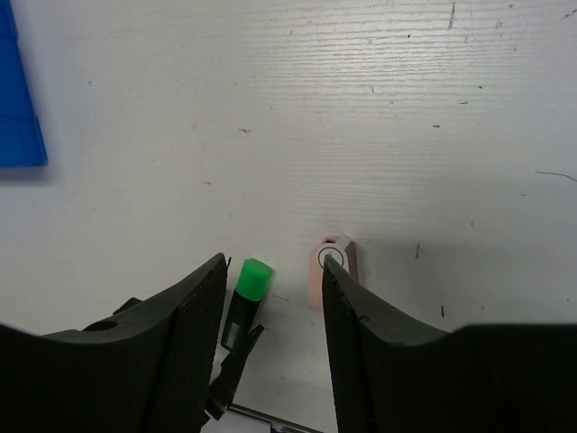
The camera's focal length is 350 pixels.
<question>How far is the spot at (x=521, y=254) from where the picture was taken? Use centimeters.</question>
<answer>24.6 centimeters</answer>
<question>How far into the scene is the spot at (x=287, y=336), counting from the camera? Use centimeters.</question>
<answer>34.2 centimeters</answer>
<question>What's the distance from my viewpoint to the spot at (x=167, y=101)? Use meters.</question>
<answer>0.322 meters</answer>
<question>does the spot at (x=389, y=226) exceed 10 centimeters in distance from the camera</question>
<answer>yes</answer>
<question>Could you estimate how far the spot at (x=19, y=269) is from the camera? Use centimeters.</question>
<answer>48.4 centimeters</answer>
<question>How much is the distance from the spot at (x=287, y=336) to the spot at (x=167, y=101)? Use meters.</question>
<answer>0.247 meters</answer>
